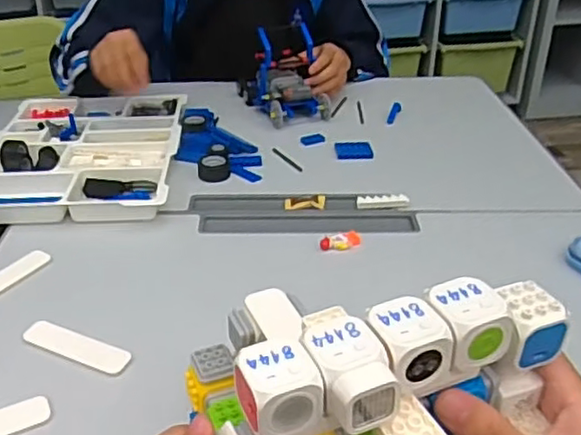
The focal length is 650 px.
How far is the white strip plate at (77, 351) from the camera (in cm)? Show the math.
Opposite edges: (27, 329), (126, 366)
True size: about 9.4 cm
Apparent size = sqrt((126 - 27)^2 + (366 - 329)^2) = 106 px
Distance from the camera = focal length * true size / apparent size = 650 * 9.4 / 106 = 57.6 cm
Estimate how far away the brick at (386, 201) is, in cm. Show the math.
Opposite edges: (355, 203), (410, 200)
True size: about 6.4 cm
Apparent size = sqrt((410 - 355)^2 + (203 - 200)^2) = 55 px
Distance from the camera = focal length * true size / apparent size = 650 * 6.4 / 55 = 75.6 cm
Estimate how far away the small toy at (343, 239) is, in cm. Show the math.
Opposite edges: (319, 246), (361, 238)
True size: about 4.6 cm
Apparent size = sqrt((361 - 319)^2 + (246 - 238)^2) = 43 px
Distance from the camera = focal length * true size / apparent size = 650 * 4.6 / 43 = 69.5 cm
